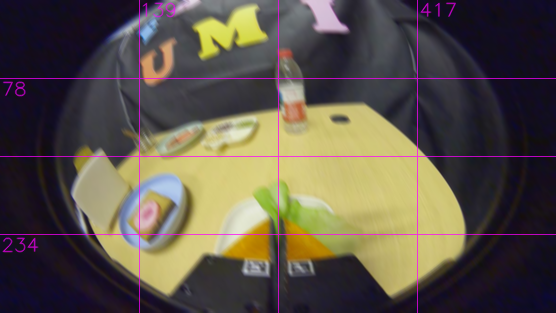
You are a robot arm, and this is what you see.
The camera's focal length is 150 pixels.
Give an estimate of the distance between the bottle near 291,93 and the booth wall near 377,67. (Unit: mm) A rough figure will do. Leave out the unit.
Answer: 536
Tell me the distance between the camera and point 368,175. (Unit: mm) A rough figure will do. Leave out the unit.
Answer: 214
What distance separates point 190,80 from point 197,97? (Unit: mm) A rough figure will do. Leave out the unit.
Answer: 124
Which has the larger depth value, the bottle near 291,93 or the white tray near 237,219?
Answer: bottle
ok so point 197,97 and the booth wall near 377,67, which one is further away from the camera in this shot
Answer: point 197,97
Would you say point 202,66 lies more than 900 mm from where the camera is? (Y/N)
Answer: N.
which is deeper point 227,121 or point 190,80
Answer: point 190,80
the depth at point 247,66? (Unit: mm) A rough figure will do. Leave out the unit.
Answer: 549
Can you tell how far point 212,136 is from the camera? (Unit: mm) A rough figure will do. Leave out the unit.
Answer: 423
